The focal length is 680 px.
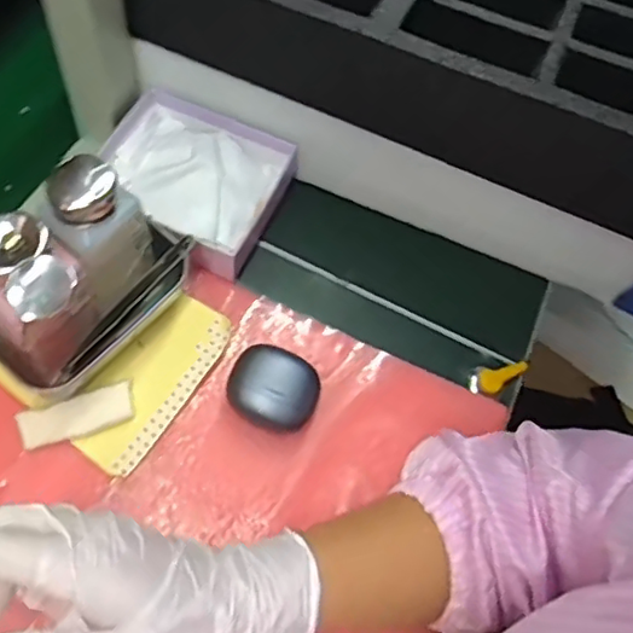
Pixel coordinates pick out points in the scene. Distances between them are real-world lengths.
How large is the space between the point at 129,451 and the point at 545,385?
1.471 feet

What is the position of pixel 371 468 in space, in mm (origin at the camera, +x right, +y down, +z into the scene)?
(32, 92, 450)

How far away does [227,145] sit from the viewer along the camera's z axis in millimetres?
533

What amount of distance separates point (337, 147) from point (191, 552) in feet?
0.98

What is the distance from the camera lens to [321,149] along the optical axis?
0.51 meters

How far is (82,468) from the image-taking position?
431 millimetres

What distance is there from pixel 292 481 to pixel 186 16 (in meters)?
0.32

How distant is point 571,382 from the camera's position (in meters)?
0.73

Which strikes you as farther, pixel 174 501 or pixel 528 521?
pixel 174 501

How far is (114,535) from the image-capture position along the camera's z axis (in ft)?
1.03

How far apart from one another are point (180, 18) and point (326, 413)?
290 mm

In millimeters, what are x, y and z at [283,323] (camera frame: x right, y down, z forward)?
(-25, 3, 486)

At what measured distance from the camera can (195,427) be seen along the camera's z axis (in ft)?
1.46

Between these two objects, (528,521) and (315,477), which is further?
(315,477)

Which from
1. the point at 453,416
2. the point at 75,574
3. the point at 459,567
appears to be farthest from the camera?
the point at 453,416

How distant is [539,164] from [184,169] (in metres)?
0.25

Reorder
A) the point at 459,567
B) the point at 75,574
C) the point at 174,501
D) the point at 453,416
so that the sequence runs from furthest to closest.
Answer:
the point at 453,416 → the point at 174,501 → the point at 459,567 → the point at 75,574

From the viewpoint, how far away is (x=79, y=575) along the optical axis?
29.2 centimetres

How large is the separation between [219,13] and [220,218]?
148mm

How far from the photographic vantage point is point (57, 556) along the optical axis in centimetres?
29.4

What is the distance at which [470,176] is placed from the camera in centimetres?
47.5

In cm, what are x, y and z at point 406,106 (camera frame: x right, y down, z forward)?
(5.9, -13.8, 44.3)

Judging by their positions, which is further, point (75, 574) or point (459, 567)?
point (459, 567)
